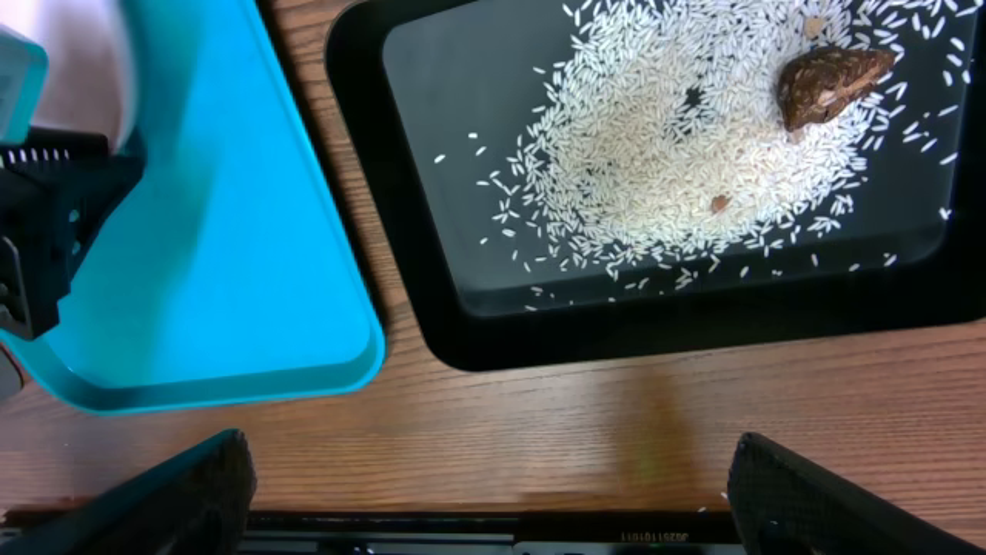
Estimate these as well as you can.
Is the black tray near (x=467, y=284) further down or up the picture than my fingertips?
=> up
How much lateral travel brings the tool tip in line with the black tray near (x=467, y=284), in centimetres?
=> 1.4 cm left
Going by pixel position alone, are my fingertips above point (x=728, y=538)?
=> yes
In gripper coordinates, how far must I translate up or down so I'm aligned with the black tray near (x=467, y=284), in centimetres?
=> 5.7 cm down
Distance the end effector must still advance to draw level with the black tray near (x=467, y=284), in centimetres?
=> about 19.6 cm
